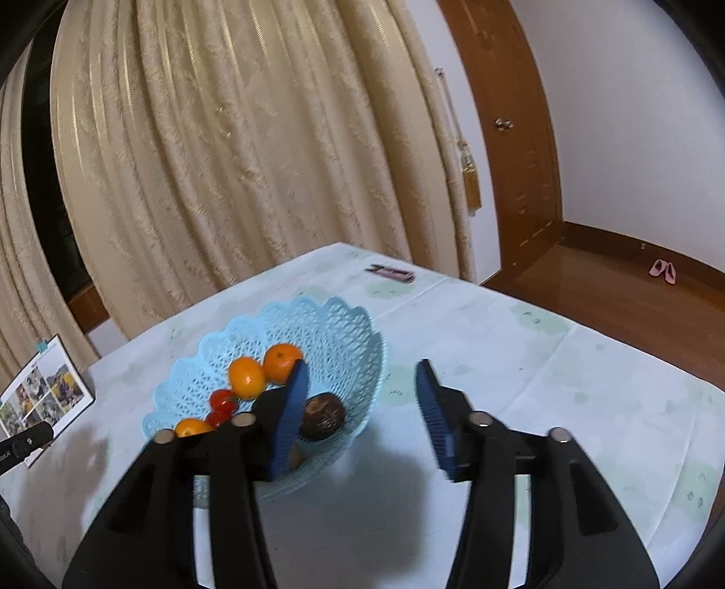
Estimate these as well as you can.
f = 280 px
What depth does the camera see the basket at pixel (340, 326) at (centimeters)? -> The depth is 24.5 centimeters.
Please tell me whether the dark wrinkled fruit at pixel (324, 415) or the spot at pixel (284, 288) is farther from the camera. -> I think the spot at pixel (284, 288).
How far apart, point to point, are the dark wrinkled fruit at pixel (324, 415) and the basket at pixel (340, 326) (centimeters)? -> About 8.9 centimeters.
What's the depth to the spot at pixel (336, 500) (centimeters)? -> Close to 14.0 centimeters.
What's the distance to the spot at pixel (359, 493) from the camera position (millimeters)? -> Somewhere near 142 millimeters.
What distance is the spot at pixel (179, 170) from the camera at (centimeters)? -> Close to 48.8 centimeters.
